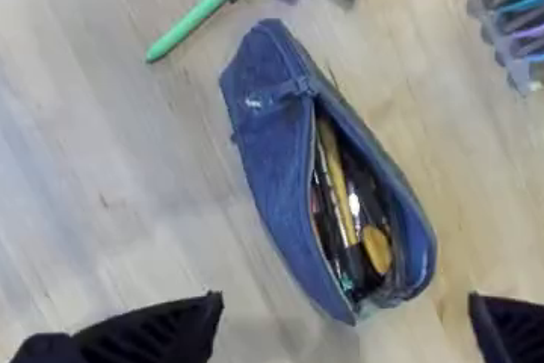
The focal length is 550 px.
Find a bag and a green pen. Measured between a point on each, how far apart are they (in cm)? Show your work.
Bag: pixel (339, 207), depth ~ 43.5 cm
Green pen: pixel (177, 38), depth ~ 41.8 cm
Offset in the image plane ~ 17.6 cm
Depth offset = 43.5 - 41.8 = 1.7 cm
Total distance = sqrt(offset in the image plane**2 + depth offset**2) = sqrt(17.6**2 + 1.7**2) = 17.7 cm
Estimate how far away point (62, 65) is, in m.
0.399
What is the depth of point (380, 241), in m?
0.447
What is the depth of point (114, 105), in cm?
41.1
